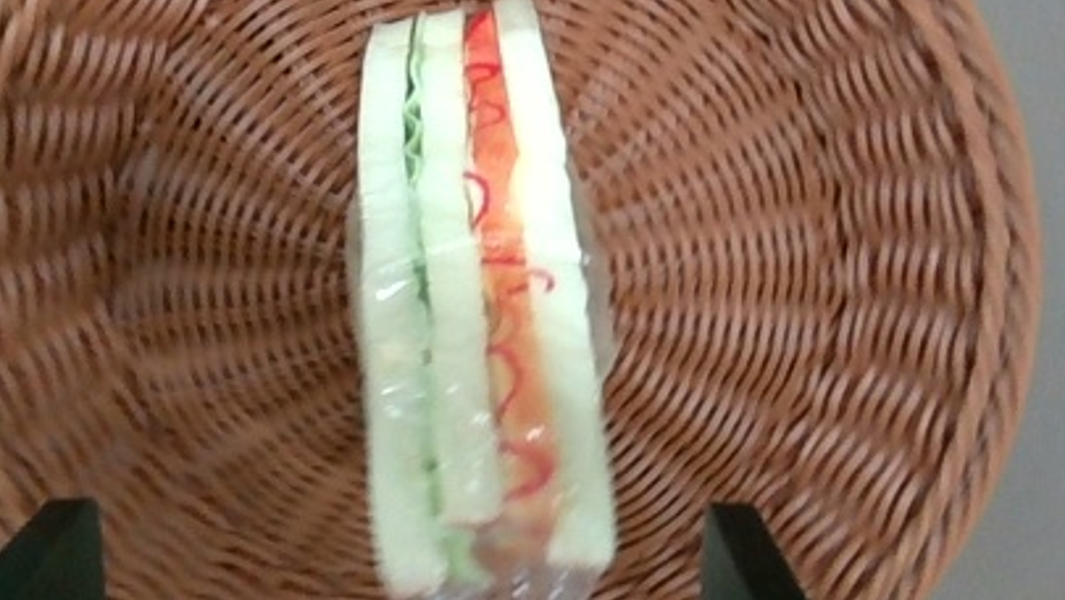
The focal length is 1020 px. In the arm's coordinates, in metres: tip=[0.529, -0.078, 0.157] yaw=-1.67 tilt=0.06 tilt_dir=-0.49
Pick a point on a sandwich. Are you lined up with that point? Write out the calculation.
Sandwich: at (479, 309)
Going straight down, the gripper lands at: (420, 425)
Error right in the image ≈ 0.013 m
Error up in the image ≈ 0.019 m
Image right, in the arm's axes = (cos(yaw), sin(yaw)) = (cos(-1.67), sin(-1.67)) = (-0.099, -0.995)
Image up, in the arm's axes = (-sin(yaw), cos(yaw)) = (0.995, -0.099)
Move = error right × image right + error up × image up = 0.013 × (-0.099, -0.995) + 0.019 × (0.995, -0.099) = (0.018, -0.015) m
Goal = tip + move = (0.529, -0.078) + (0.018, -0.015) = (0.547, -0.093) m
Distance to move = √(0.018² + (-0.015)²) = 0.023 m
Lined up (within 0.02 m)? 0.023 ≥ 0.02, so no
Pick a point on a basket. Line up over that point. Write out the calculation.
Basket: at (109, 209)
Going straight down, the gripper lands at: (420, 425)
Error right in the image ≈ -0.095 m
Error up in the image ≈ 0.032 m
Image right, in the arm's axes = (cos(yaw), sin(yaw)) = (cos(-1.67), sin(-1.67)) = (-0.099, -0.995)
Image up, in the arm's axes = (-sin(yaw), cos(yaw)) = (0.995, -0.099)
Move = error right × image right + error up × image up = -0.095 × (-0.099, -0.995) + 0.032 × (0.995, -0.099) = (0.041, 0.091) m
Goal = tip + move = (0.529, -0.078) + (0.041, 0.091) = (0.570, 0.013) m
Distance to move = √(0.041² + 0.091²) = 0.100 m
Lined up already (within 0.02 m)? 0.100 ≥ 0.02, so no
